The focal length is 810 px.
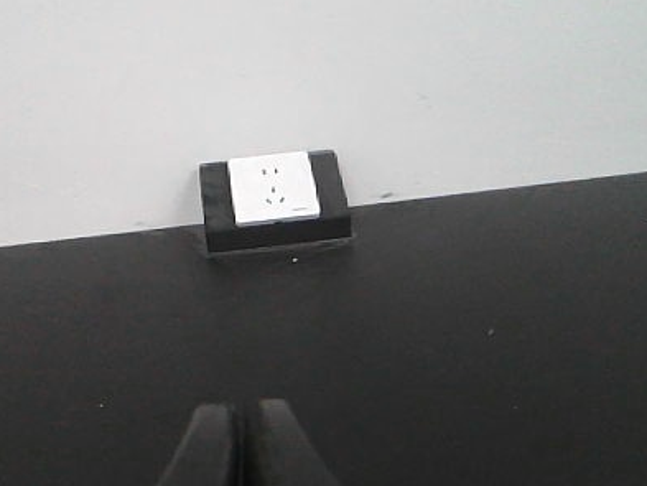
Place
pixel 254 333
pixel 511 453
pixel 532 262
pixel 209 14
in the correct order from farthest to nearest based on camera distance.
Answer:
pixel 209 14, pixel 532 262, pixel 254 333, pixel 511 453

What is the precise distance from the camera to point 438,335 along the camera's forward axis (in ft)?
2.046

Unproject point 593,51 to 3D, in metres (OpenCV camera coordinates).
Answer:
(0.276, -0.197, 0.876)

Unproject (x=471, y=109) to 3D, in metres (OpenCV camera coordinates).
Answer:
(0.155, -0.140, 0.877)

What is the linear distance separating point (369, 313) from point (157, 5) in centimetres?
36.9

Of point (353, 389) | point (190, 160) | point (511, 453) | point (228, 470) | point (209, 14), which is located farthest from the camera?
point (190, 160)

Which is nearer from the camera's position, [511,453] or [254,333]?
[511,453]

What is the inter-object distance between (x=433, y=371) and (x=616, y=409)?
0.116 m

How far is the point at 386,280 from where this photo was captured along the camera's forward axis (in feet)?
2.347

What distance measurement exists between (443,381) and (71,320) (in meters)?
0.316

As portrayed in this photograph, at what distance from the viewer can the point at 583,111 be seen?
900 millimetres

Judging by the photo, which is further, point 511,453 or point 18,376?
point 18,376

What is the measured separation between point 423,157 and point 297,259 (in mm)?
209

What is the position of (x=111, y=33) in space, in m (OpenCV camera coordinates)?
(-0.208, -0.206, 0.783)

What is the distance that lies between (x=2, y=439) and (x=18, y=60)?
16.23 inches

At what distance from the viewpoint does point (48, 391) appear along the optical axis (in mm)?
571

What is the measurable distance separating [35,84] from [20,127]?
0.048 meters

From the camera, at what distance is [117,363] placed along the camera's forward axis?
0.605m

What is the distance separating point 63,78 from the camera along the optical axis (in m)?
0.791

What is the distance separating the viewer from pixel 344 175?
882 mm

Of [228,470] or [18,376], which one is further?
[18,376]

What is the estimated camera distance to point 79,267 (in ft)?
2.551

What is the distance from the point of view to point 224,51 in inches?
31.82
